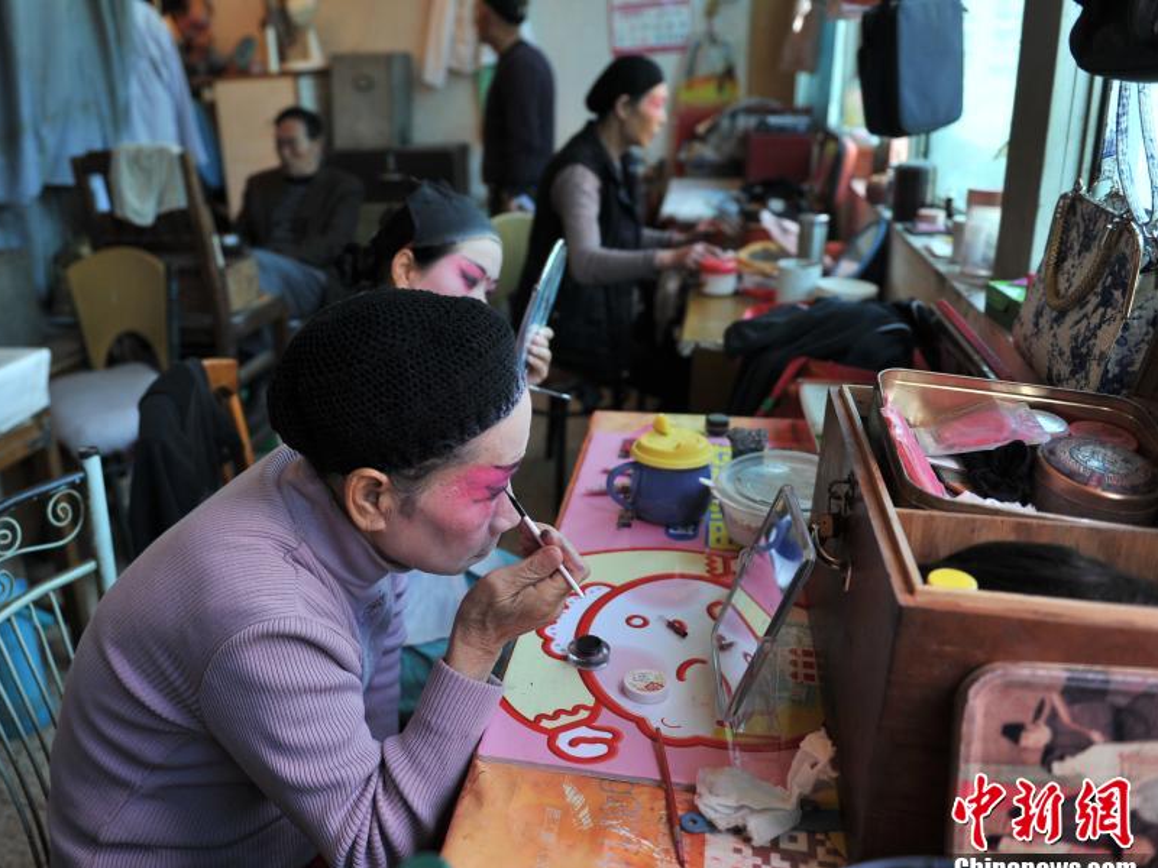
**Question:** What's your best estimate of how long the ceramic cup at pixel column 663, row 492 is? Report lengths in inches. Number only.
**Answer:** 5.3

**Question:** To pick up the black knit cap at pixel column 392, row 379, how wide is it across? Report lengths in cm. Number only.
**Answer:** 22.5

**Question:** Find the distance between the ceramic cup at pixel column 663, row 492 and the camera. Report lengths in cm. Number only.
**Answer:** 153.7

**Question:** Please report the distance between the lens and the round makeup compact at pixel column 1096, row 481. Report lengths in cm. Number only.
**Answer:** 109.0

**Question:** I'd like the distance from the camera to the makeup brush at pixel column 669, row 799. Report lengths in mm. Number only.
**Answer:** 1064

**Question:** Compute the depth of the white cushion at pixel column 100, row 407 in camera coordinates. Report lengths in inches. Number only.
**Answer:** 112.6

